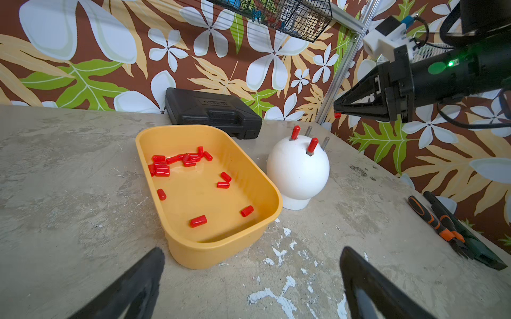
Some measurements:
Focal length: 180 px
need to line the fingers up with the yellow tray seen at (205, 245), which way, left or right? Use a full sentence.

To center on the yellow tray, the arm must translate left.

The black case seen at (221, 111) within 200mm of the fingers' ends?

no

How much more forward travel do the fingers need to be level with the yellow tray? Roughly is fine. Use a full sentence.

Along the gripper's pointing direction, the yellow tray lies ahead of the fingertips by 57mm.

